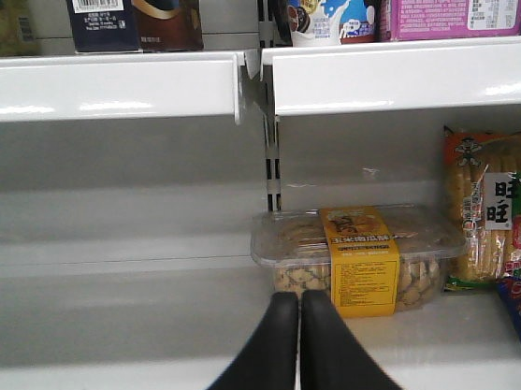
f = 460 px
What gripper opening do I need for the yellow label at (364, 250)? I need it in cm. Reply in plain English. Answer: Somewhere near 7.1 cm.
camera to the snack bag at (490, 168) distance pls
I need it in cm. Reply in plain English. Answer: Estimated at 56.9 cm.
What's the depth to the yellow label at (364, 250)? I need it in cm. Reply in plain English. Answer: The camera is 49.2 cm from the yellow label at (364, 250).
